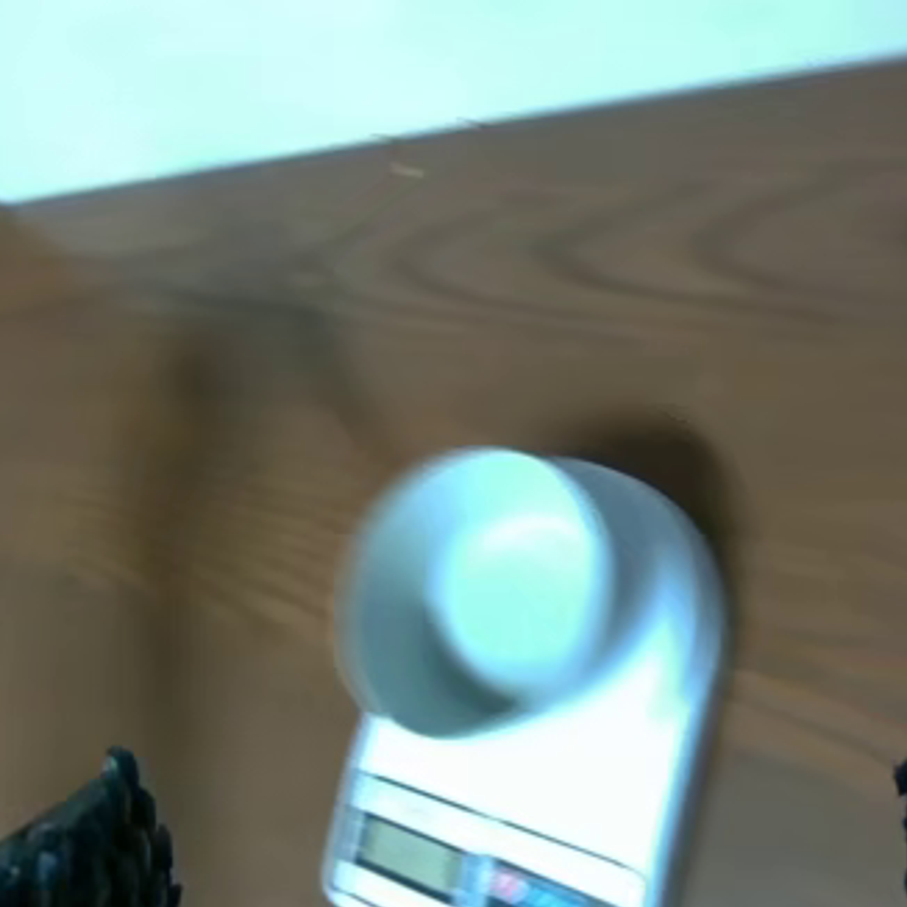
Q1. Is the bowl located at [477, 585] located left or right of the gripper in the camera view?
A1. left

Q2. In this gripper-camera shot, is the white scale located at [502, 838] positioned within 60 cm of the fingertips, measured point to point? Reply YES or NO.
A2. YES

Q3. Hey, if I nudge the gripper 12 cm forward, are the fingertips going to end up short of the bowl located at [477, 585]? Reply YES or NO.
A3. YES

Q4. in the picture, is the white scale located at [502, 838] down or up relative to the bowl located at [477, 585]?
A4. down

